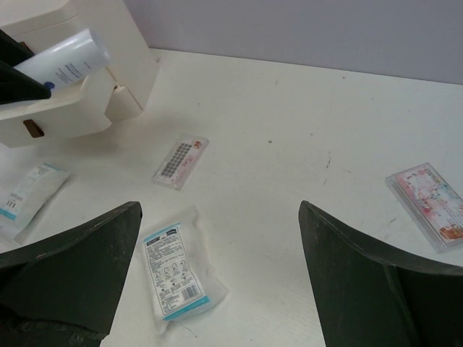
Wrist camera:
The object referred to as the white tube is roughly 88 mm long.
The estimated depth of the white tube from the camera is 328 mm.
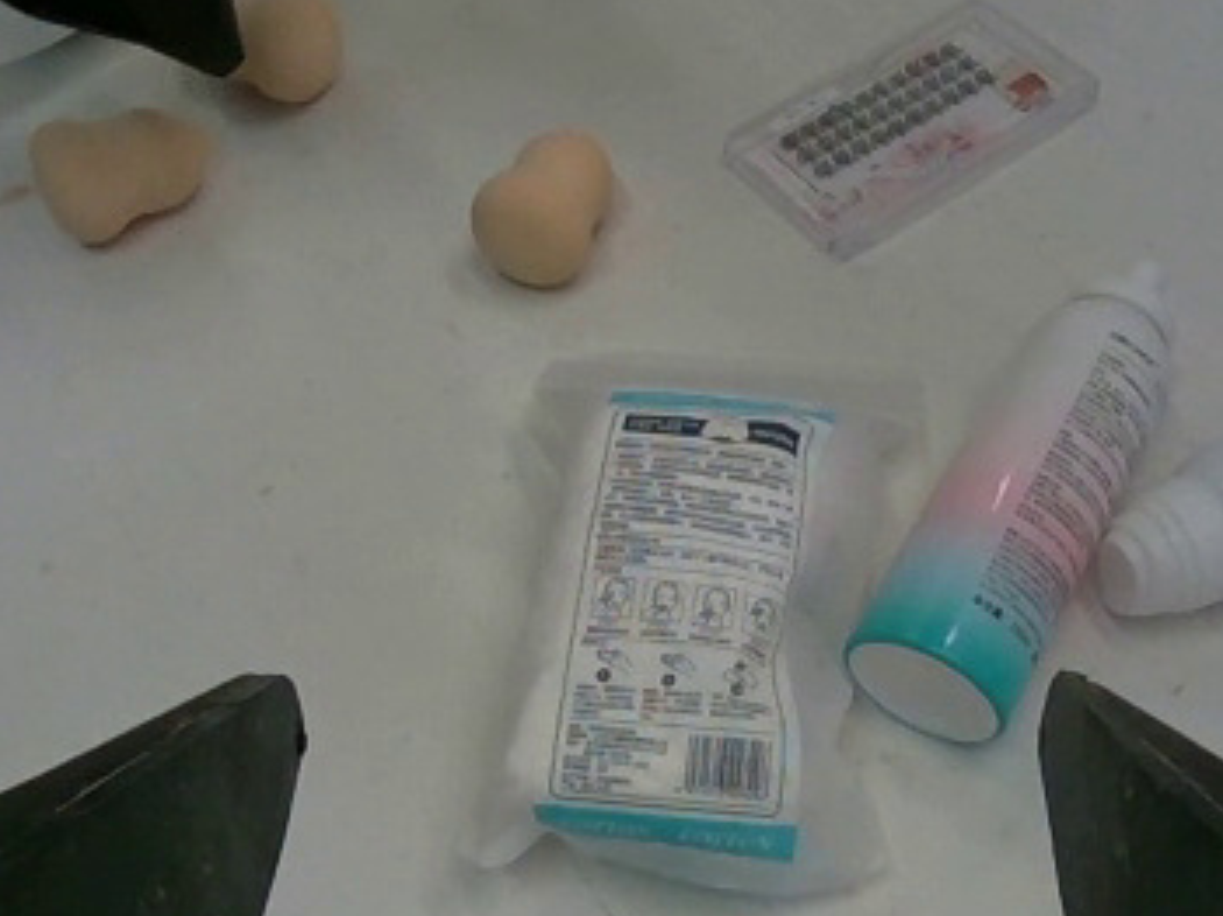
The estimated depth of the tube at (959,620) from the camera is 328 mm.
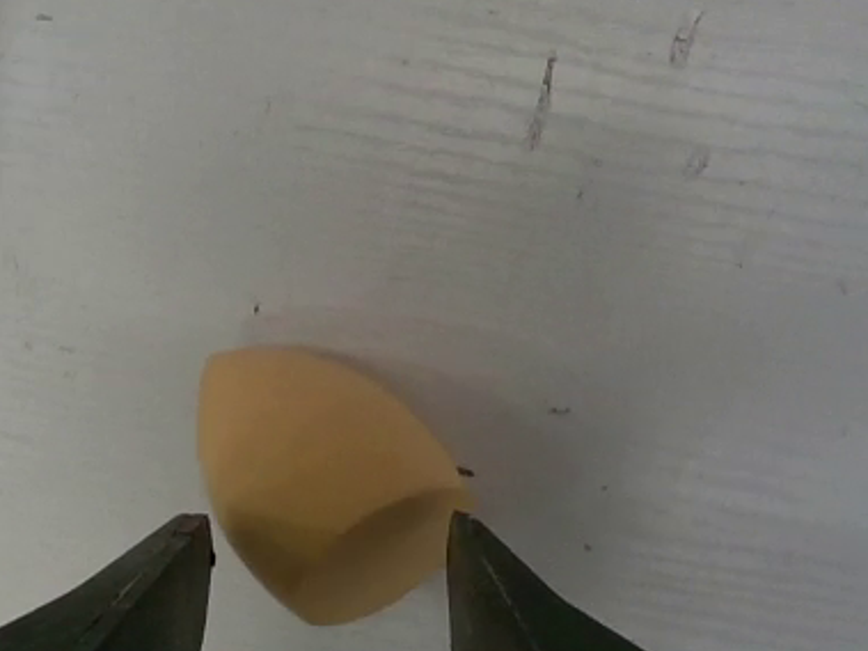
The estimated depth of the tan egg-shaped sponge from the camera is 145 mm.
